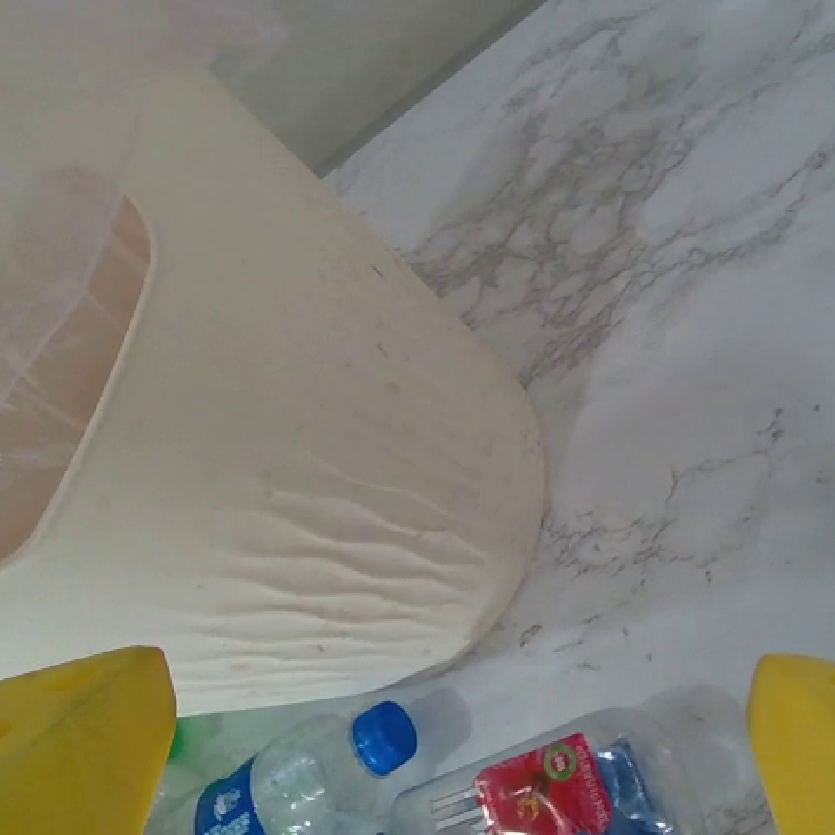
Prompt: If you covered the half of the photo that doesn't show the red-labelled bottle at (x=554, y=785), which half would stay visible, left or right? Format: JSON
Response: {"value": "right"}

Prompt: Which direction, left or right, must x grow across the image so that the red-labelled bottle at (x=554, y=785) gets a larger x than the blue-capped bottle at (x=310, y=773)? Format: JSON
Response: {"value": "right"}

